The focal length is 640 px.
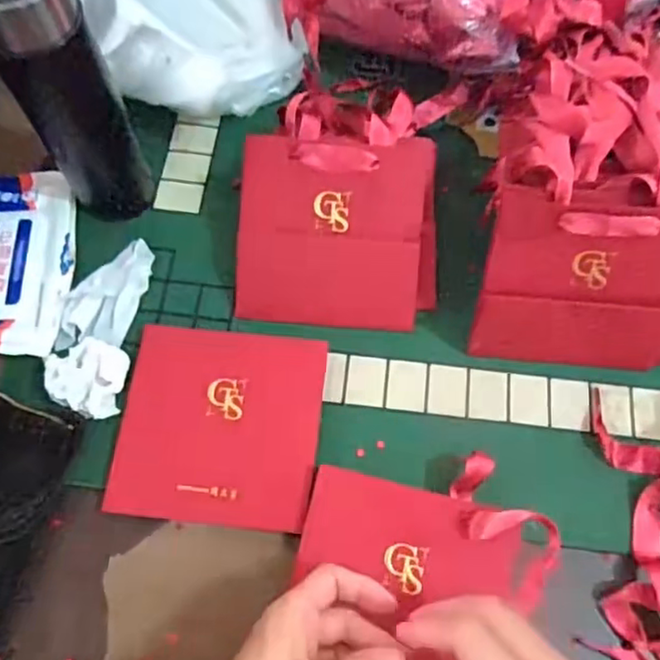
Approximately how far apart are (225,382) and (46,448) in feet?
0.425

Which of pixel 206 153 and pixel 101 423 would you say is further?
pixel 206 153

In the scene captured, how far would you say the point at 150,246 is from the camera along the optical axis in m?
0.519

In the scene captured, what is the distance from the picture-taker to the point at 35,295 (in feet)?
1.592

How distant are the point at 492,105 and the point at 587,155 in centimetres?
16.8

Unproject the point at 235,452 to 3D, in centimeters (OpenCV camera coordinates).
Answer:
(-6.7, 8.7, 45.1)

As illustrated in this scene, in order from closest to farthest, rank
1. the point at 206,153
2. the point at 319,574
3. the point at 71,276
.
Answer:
the point at 319,574 < the point at 71,276 < the point at 206,153

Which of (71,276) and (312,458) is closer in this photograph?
(312,458)

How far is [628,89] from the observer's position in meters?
0.447

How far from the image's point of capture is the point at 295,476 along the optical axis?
445 millimetres

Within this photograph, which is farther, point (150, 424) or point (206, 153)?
point (206, 153)

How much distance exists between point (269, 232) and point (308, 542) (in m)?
0.230

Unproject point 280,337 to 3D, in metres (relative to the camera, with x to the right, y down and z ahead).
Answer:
(-0.038, 0.006, 0.488)

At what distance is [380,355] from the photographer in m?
0.491

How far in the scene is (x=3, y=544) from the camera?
0.425 meters

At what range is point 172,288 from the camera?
51.1 centimetres

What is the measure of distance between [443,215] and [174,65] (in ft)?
0.834

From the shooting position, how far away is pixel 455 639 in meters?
0.312

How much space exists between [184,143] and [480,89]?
0.267 m

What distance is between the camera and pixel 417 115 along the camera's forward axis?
22.41 inches

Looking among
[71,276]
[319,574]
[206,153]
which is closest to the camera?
[319,574]

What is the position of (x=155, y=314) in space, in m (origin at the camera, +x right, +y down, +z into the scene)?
(-0.136, -0.012, 0.500)

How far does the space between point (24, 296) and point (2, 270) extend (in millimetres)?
29
